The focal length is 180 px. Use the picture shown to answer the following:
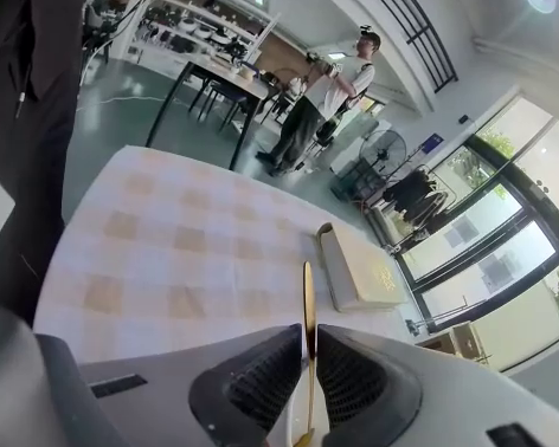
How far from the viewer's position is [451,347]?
1.083 meters

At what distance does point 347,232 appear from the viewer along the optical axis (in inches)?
12.81

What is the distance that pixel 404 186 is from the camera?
259.5 centimetres

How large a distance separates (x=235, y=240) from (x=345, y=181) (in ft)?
12.635

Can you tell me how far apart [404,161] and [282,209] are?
3558 mm

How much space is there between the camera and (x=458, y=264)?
1812 millimetres

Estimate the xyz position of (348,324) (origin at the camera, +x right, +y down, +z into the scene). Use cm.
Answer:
(9.9, 14.9, 22.4)

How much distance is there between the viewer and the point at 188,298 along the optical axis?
0.141 m

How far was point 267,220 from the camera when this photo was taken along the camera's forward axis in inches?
10.75

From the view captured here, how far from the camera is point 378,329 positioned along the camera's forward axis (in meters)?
0.253

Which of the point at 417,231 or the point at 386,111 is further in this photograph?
the point at 386,111

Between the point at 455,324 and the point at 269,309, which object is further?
the point at 455,324

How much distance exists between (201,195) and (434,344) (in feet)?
8.157

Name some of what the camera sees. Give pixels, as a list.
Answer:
- spoon (309, 297)

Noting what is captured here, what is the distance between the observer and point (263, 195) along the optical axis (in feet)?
1.014

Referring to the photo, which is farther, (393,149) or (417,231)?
(393,149)

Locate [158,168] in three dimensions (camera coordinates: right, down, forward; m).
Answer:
(-0.156, -0.071, 0.209)

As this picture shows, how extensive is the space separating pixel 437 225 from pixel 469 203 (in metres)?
0.649
